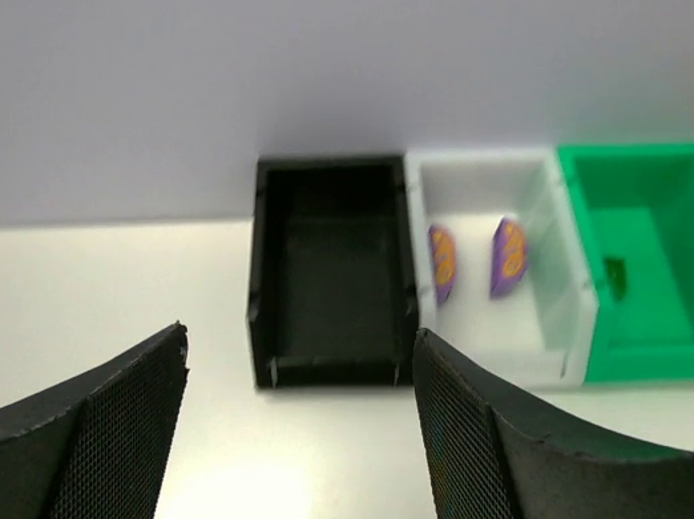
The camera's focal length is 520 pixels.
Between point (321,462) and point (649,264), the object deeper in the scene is point (649,264).
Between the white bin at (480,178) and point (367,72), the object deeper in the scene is the white bin at (480,178).
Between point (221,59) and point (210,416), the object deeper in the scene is point (210,416).
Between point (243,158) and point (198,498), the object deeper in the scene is point (243,158).
